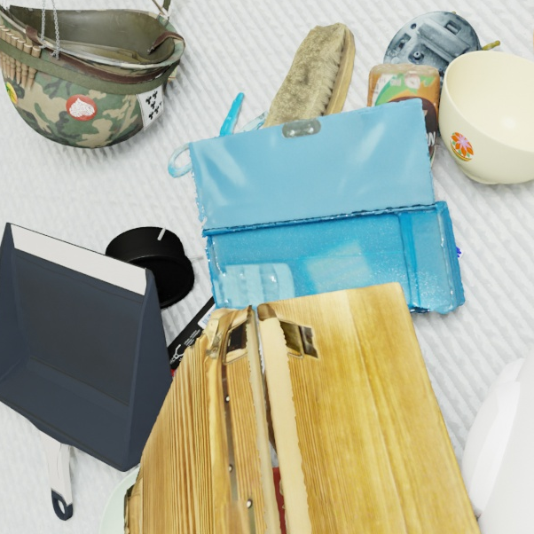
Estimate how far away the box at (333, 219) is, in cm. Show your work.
Endpoints: (170, 174), (433, 175)
Actual size ≈ 22.2 cm
Size in the image = √((433 - 170)² + (175 - 174)²) = 263 px
Focal length ≈ 810 px
Depth = focal length · actual size / size in the image = 810 · 22.2 / 263 = 68.4 cm
